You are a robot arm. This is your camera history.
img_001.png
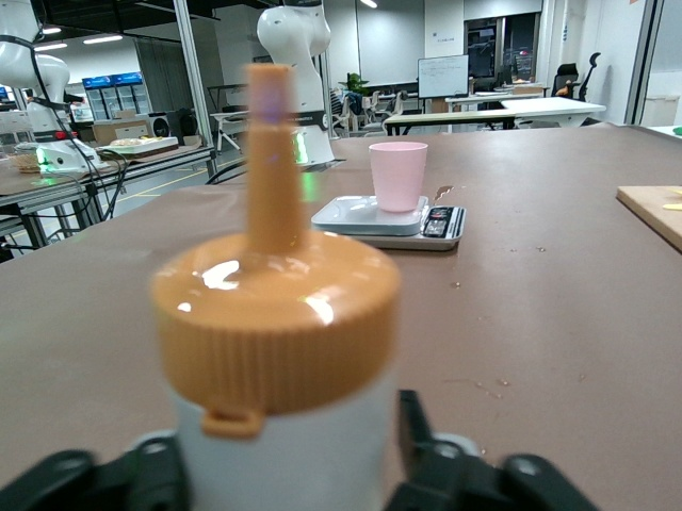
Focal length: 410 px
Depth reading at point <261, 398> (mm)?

87 mm

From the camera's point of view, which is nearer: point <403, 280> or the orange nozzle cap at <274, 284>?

the orange nozzle cap at <274, 284>

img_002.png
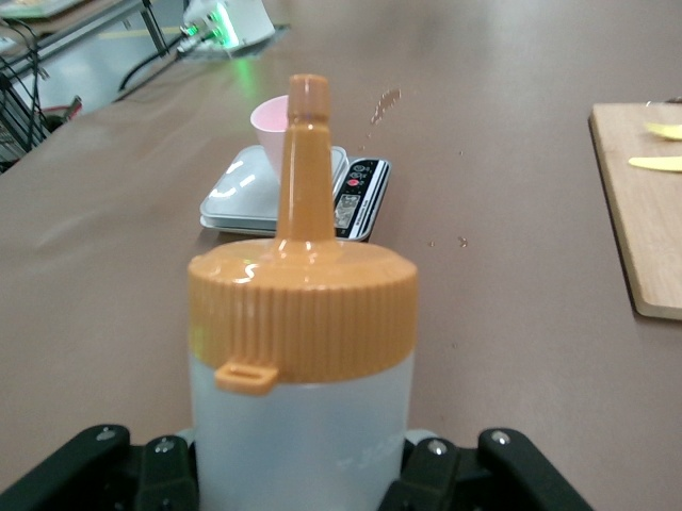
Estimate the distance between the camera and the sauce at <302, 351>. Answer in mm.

71 mm

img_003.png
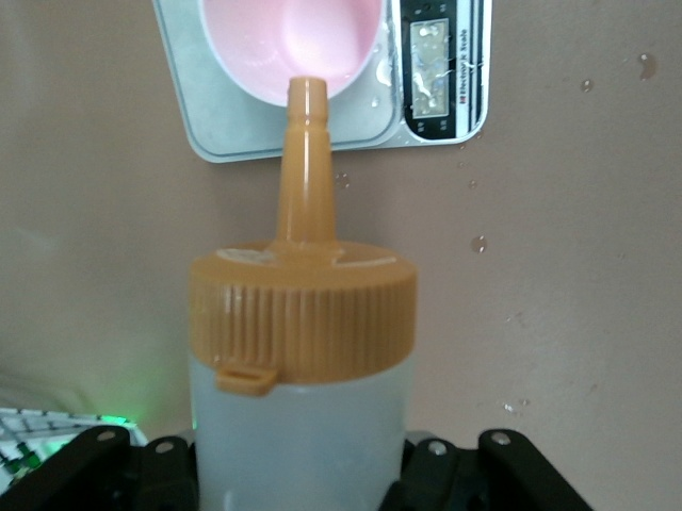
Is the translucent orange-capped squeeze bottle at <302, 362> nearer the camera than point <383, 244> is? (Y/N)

Y

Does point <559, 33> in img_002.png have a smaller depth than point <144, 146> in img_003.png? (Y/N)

N

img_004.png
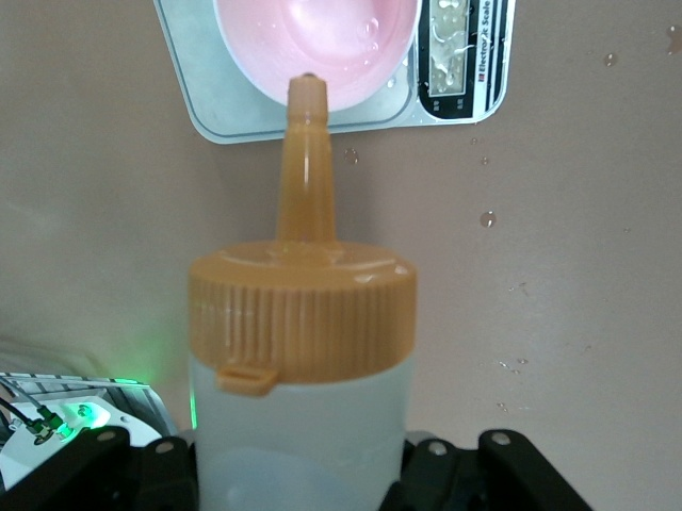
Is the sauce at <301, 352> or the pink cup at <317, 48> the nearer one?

the sauce

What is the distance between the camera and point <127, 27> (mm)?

278 mm

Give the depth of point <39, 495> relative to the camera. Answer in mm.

121 mm

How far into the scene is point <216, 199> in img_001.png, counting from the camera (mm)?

865 mm

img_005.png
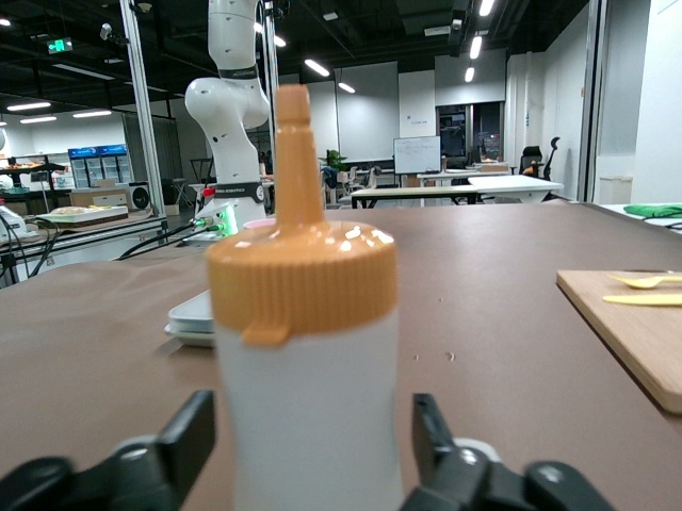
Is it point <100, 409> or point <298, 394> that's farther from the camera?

point <100, 409>

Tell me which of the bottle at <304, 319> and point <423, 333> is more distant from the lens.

point <423, 333>

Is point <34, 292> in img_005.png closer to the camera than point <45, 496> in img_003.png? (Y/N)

N

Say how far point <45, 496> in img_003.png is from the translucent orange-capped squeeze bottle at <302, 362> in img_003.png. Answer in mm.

67 mm

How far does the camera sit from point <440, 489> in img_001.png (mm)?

91 mm

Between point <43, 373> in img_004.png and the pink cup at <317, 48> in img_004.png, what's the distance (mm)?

540 mm

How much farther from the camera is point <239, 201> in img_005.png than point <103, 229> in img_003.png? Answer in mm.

669 mm

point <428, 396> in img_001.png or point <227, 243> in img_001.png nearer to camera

point <227, 243> in img_001.png

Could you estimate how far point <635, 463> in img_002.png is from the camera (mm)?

266 mm

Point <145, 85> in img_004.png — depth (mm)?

299 mm

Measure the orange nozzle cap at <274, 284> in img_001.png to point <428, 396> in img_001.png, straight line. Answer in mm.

217 mm

